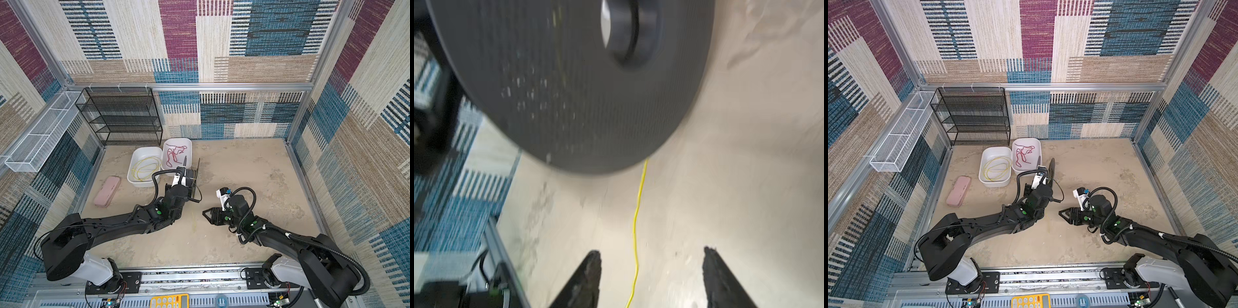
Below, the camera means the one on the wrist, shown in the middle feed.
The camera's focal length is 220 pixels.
> What left/right and up/down correction puts the spool @ (x=545, y=63) dead ahead of the jaws, in cm? No need to be exact. Say it as you would aloud.
Five centimetres left; seven centimetres up.
> If the hand keeps moving straight where it points, how far until the fingertips are level with the spool @ (x=545, y=63), in cm? No need to be exact. Say it as you would aloud.
Five centimetres.
